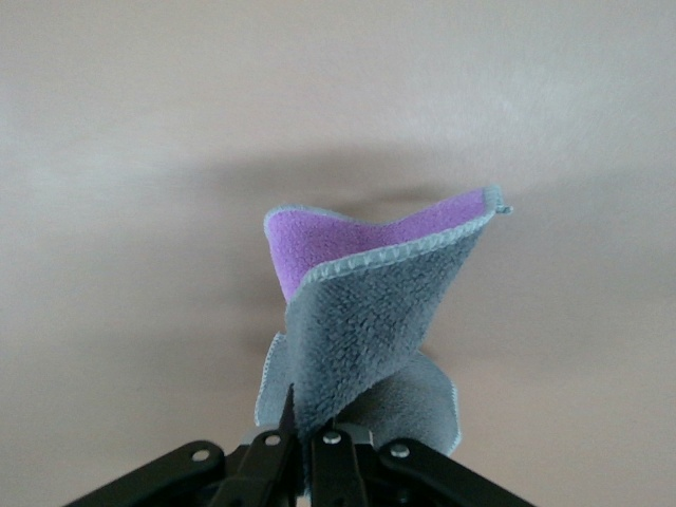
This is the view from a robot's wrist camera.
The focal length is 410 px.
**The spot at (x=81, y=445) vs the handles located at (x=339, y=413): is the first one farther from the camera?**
No handles in view, so I can't say.

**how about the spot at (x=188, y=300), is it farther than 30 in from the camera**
No.

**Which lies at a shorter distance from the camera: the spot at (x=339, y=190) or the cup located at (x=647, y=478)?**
I'd need a view that shows the cup, and this one doesn't.

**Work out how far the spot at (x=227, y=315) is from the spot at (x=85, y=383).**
6.8 in.

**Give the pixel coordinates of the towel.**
(x=370, y=317)

